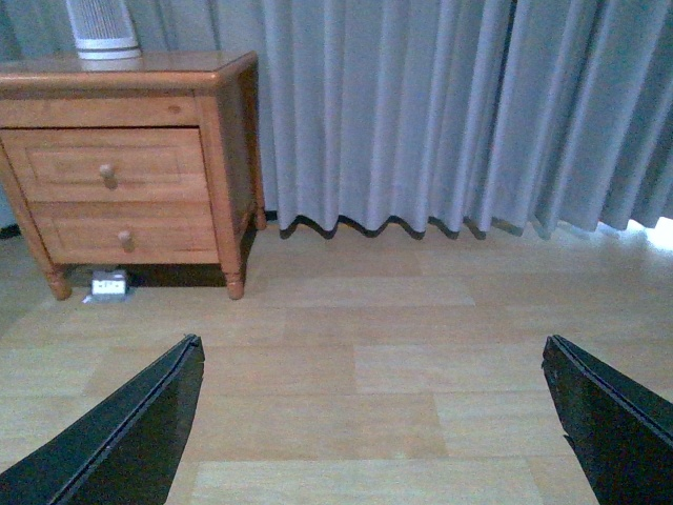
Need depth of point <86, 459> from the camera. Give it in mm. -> 63 millimeters
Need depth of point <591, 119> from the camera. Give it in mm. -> 1004 millimeters
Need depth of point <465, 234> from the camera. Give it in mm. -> 1292 millimeters
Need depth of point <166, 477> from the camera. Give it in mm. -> 85 millimeters
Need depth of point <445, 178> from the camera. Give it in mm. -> 1120 millimeters
